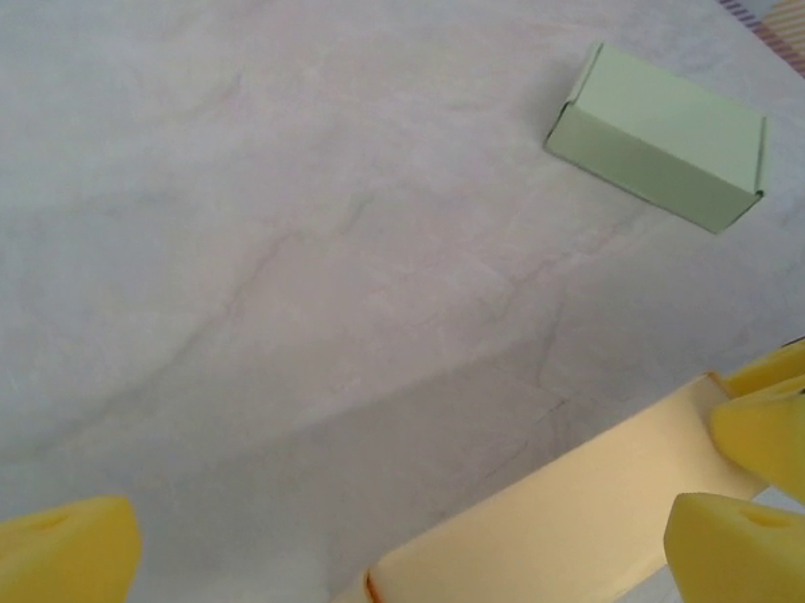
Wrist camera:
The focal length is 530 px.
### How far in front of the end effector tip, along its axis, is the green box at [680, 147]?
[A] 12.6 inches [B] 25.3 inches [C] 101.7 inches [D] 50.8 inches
[A]

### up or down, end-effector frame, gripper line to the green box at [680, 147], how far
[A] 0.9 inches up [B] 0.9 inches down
[A]

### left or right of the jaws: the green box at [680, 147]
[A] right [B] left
[A]

